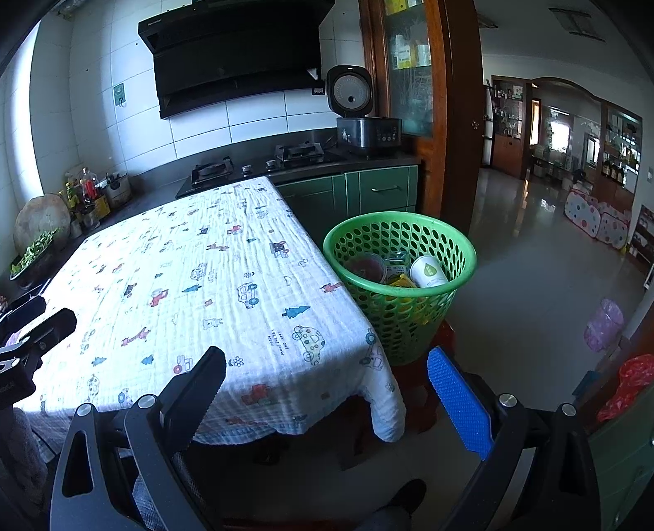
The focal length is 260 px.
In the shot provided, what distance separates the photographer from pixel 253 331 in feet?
0.86

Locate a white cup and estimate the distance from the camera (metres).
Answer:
(428, 272), 0.448 metres

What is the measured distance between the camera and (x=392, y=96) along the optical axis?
118.1 cm

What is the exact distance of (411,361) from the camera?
19.52 inches

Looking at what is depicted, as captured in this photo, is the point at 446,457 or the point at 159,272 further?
the point at 446,457

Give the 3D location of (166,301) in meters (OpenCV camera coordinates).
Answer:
(-0.233, 0.049, 0.315)

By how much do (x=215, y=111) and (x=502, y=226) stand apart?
102.44 inches

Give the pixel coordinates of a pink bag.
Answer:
(605, 325)

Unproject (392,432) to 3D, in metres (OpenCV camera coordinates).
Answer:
(0.091, 0.228, 0.287)

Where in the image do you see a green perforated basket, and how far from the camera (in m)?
(408, 302), 0.352 m

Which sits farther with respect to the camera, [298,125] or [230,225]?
[298,125]

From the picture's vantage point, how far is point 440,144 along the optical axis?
3.208 ft

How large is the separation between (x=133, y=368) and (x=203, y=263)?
0.21 metres

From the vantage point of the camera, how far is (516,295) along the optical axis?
1311mm

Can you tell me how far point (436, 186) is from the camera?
110.3 cm

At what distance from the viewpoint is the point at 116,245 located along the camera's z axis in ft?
1.75

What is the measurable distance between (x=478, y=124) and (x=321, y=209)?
90.1 centimetres

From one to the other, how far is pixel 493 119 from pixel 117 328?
19.577 ft

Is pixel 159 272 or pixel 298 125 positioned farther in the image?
pixel 298 125

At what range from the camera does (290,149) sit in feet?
3.62
